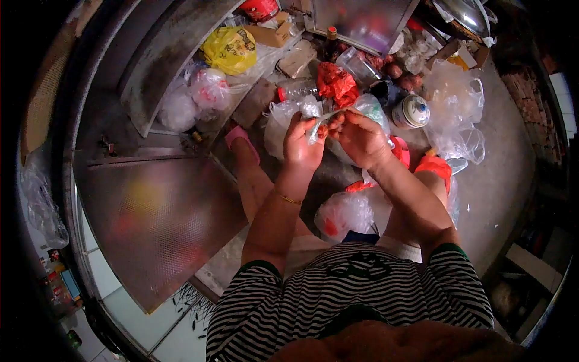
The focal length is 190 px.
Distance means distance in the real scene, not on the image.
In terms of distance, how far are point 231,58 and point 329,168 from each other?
0.608 metres

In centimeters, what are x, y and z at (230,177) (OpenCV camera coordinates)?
(-29.2, -1.4, 75.2)

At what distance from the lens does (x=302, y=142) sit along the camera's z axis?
0.329 m

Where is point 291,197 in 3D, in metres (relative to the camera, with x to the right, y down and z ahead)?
(-0.016, 0.032, 0.349)

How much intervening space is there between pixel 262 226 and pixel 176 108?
552 mm

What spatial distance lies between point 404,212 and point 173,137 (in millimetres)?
775

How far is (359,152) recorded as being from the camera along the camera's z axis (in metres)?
0.315

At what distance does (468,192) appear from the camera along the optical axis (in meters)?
0.789

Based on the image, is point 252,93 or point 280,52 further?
point 252,93

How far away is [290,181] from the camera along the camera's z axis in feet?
1.111

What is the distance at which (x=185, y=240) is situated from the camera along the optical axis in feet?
2.688

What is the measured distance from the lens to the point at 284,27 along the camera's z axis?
0.526 meters

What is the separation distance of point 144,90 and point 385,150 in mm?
728

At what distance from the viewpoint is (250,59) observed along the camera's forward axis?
0.585 m

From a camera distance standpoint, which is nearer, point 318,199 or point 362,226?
point 362,226

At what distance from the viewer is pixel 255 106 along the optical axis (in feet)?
2.455

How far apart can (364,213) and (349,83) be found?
0.513 meters

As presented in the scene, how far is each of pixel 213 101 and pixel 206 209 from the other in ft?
1.561

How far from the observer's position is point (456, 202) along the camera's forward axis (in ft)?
2.187

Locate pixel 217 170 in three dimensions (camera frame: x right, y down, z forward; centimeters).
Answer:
(-35.0, -4.4, 73.5)
